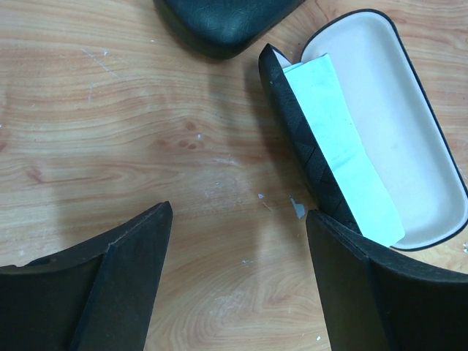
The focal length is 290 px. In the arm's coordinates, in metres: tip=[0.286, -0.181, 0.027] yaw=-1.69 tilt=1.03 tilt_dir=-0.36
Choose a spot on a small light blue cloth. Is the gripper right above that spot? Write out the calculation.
Small light blue cloth: at (314, 83)
Where the gripper would land: (225, 213)
Gap right in the image ~ 0.046 m
Gap up in the image ~ 0.078 m
Image right, in the arm's axes = (cos(yaw), sin(yaw)) = (cos(-1.69), sin(-1.69)) = (-0.119, -0.993)
Image up, in the arm's axes = (-sin(yaw), cos(yaw)) = (0.993, -0.119)
Move = gap right * image right + gap up * image up = 0.046 * (-0.119, -0.993) + 0.078 * (0.993, -0.119) = (0.072, -0.055) m
Target = tip + move = (0.286, -0.181) + (0.072, -0.055) = (0.358, -0.236) m
Length of the move = sqrt(0.072**2 + (-0.055)**2) = 0.091 m
Lined up (within 0.02 m)? 0.091 >= 0.02, so no
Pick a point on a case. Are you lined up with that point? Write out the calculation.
Case: at (389, 106)
Where the gripper would land: (225, 213)
Gap right in the image ~ 0.097 m
Gap up in the image ~ 0.069 m
Image right, in the arm's axes = (cos(yaw), sin(yaw)) = (cos(-1.69), sin(-1.69)) = (-0.119, -0.993)
Image up, in the arm's axes = (-sin(yaw), cos(yaw)) = (0.993, -0.119)
Move = gap right * image right + gap up * image up = 0.097 * (-0.119, -0.993) + 0.069 * (0.993, -0.119) = (0.057, -0.105) m
Target = tip + move = (0.286, -0.181) + (0.057, -0.105) = (0.343, -0.286) m
Length of the move = sqrt(0.057**2 + (-0.105)**2) = 0.119 m
Lined up (within 0.02 m)? 0.119 >= 0.02, so no
